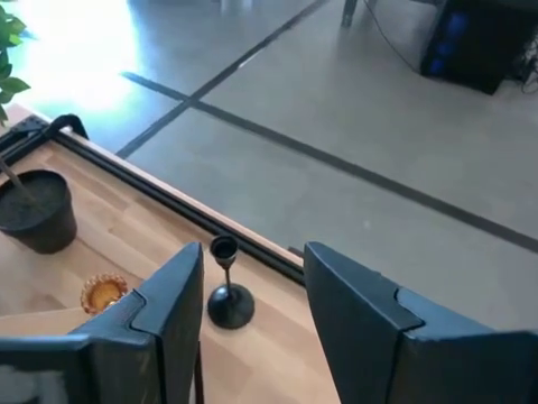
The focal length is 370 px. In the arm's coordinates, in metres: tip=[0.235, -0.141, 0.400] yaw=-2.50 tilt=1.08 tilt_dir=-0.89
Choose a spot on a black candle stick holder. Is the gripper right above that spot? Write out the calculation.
Black candle stick holder: at (230, 306)
Going straight down, the gripper lands: below the image
Gap right in the image ~ -0.042 m
Gap up in the image ~ 0.173 m
Image right, in the arm's axes = (cos(yaw), sin(yaw)) = (cos(-2.50), sin(-2.50)) = (-0.801, -0.598)
Image up, in the arm's axes = (-sin(yaw), cos(yaw)) = (0.598, -0.801)
Move = gap right * image right + gap up * image up = -0.042 * (-0.801, -0.598) + 0.173 * (0.598, -0.801) = (0.137, -0.113) m
Target = tip + move = (0.235, -0.141) + (0.137, -0.113) = (0.372, -0.254) m
Distance to move = sqrt(0.137**2 + (-0.113)**2) = 0.178 m
Lined up (within 0.02 m)? 0.178 >= 0.02, so no
